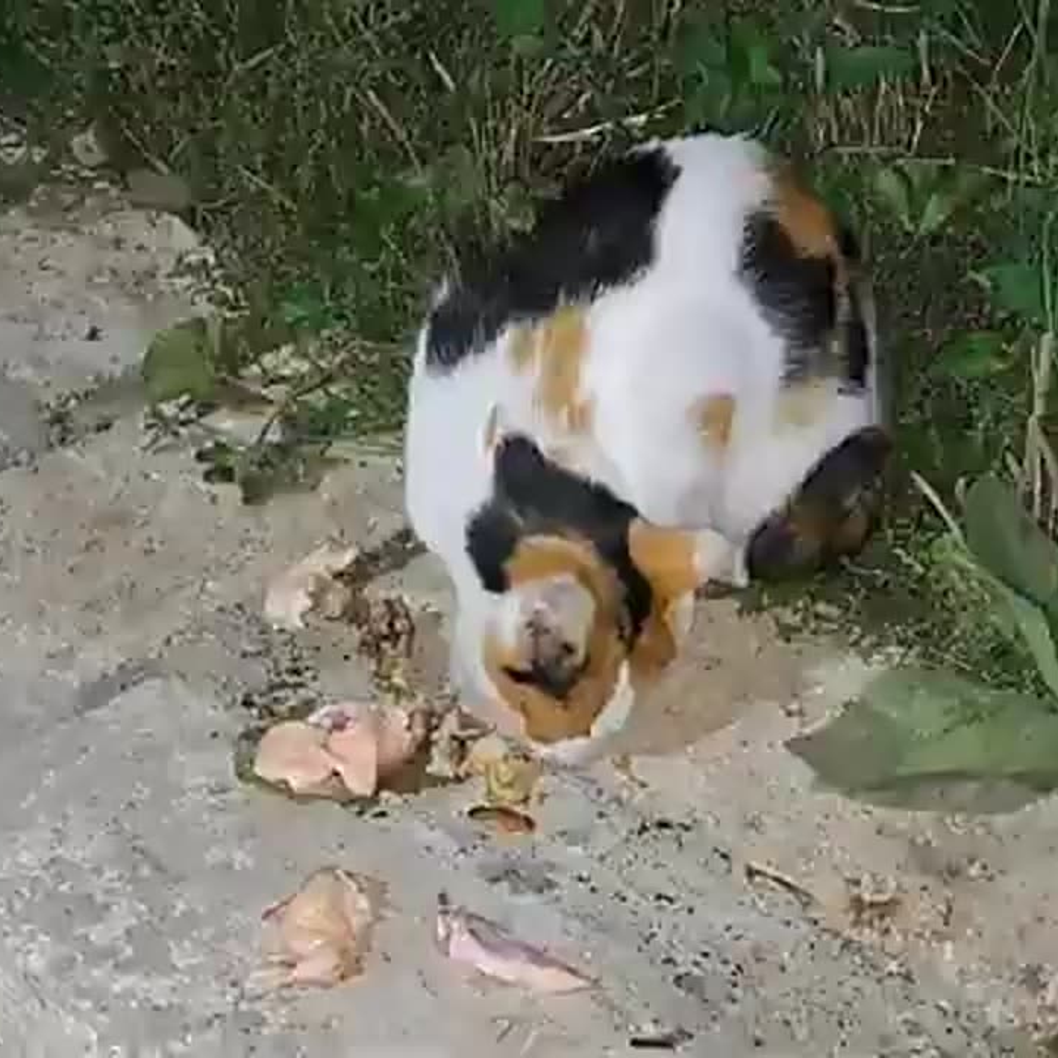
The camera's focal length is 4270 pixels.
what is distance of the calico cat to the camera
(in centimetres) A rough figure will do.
203 centimeters.
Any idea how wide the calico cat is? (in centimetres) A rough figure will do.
24 centimeters.
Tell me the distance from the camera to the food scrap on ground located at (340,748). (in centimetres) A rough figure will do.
201 centimeters.
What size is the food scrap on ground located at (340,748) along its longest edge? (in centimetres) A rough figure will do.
8 centimeters.
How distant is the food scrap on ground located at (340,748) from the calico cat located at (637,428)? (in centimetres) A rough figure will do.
21 centimeters.
